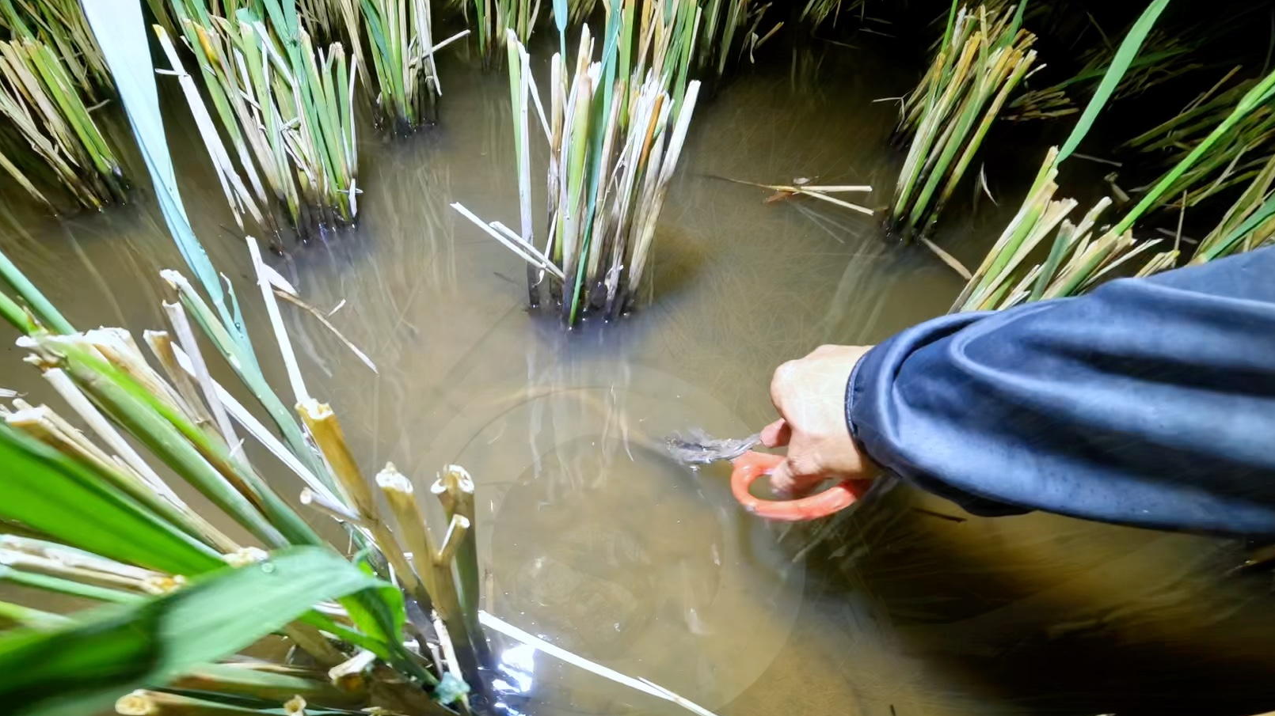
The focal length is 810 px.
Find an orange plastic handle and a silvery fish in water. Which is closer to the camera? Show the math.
Orange plastic handle: at (792, 505), depth ≈ 56.1 cm
Silvery fish in water: at (706, 447), depth ≈ 65.6 cm
Depths: 56.1 < 65.6
Closer to the camera: orange plastic handle
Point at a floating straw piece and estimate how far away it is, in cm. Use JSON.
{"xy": [645, 687], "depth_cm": 49.8}
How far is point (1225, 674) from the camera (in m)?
0.580
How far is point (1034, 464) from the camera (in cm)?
43.3
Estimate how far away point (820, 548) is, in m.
0.634
